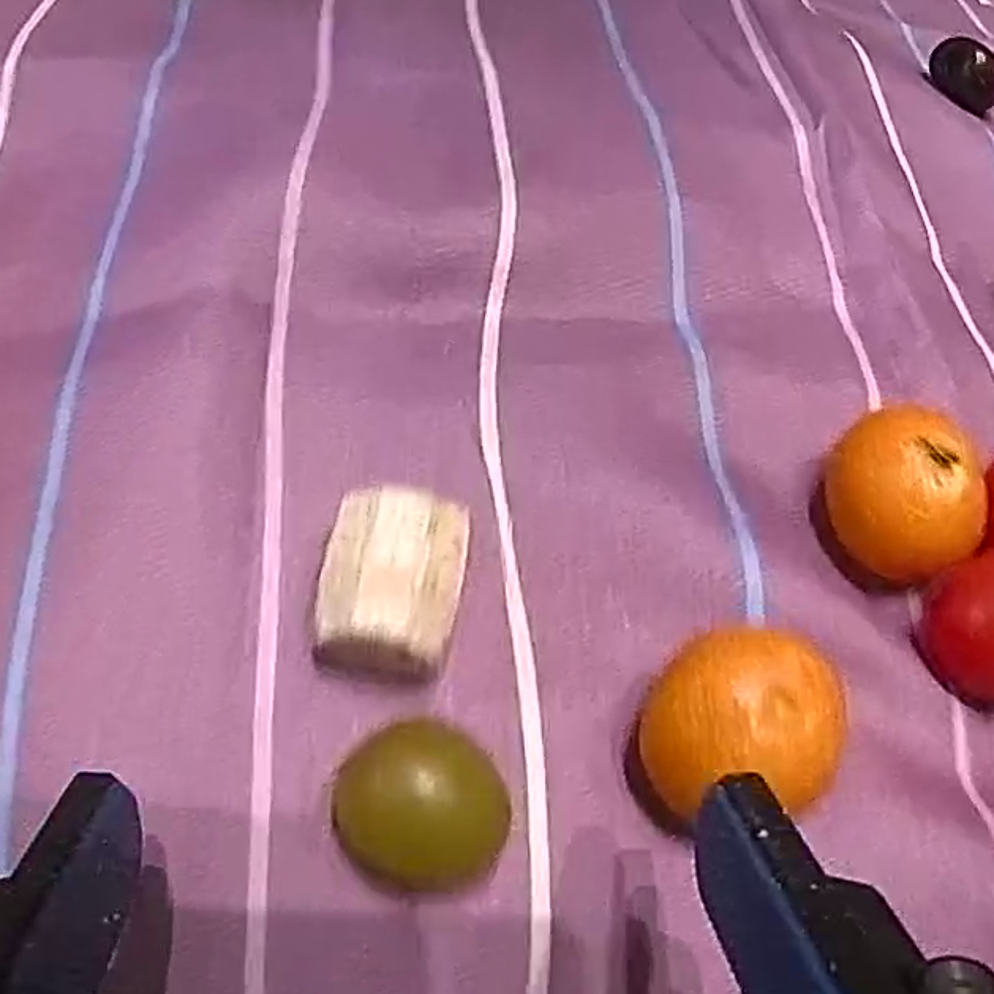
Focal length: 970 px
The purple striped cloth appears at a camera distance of 0.223 m.
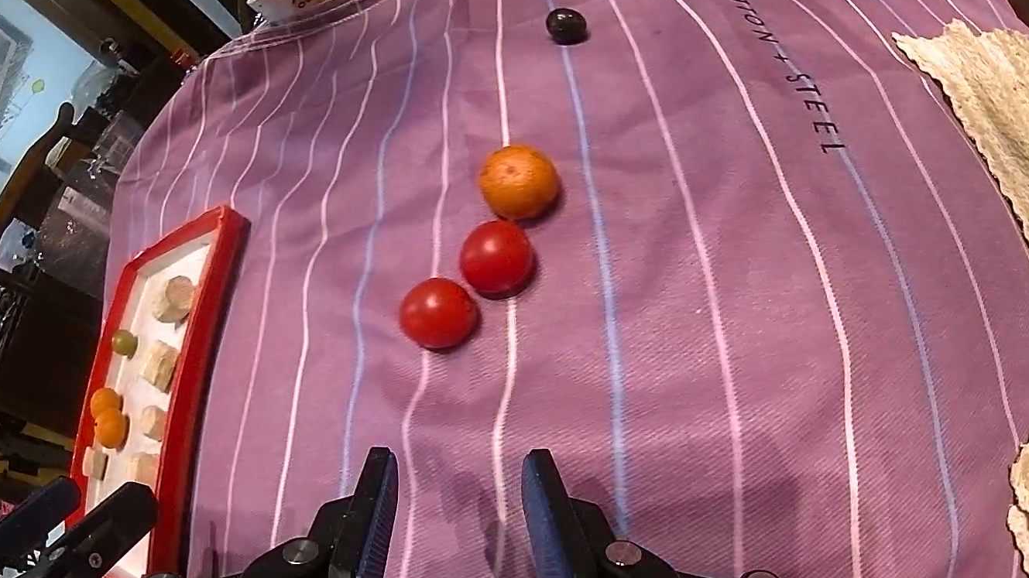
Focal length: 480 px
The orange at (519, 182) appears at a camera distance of 0.203 m.
